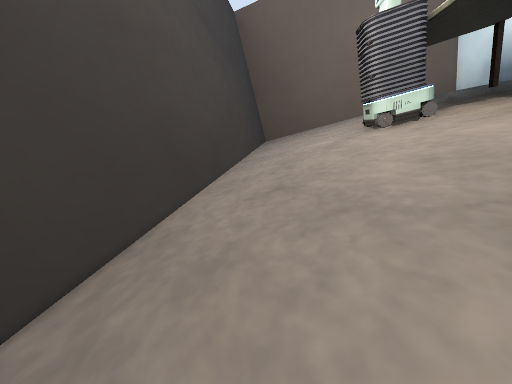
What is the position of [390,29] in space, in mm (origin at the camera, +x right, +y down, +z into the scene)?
(1014, -1225, 1416)

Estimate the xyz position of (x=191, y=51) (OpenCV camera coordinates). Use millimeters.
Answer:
(-501, -1091, 1459)

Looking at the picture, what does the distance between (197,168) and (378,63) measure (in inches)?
64.40

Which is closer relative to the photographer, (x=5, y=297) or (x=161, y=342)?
(x=161, y=342)

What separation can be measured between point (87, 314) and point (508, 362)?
62.4 cm

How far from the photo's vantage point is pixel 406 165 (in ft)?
2.242

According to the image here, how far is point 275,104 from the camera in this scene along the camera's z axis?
404.2cm

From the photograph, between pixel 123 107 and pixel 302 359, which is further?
pixel 123 107

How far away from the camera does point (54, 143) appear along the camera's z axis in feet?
1.690

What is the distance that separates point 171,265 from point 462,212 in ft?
2.131

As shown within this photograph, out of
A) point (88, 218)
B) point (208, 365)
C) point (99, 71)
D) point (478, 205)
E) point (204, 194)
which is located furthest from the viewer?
point (204, 194)

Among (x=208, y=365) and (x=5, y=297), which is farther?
(x=5, y=297)

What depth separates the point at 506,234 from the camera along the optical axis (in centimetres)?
29.9

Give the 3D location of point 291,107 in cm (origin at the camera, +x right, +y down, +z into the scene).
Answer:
(75.8, -180.3, 400.9)

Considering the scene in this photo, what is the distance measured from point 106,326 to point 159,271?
0.136m

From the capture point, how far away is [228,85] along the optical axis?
7.419 feet

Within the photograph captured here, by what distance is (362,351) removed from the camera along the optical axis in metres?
0.208

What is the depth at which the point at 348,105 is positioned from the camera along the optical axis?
150.32 inches

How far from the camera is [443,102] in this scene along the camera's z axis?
2.208m

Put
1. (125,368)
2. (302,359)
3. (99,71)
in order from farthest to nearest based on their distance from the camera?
(99,71) > (125,368) > (302,359)

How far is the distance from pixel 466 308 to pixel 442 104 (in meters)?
2.794

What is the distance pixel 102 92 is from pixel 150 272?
26.24 inches

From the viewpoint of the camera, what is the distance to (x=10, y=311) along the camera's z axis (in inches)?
15.32
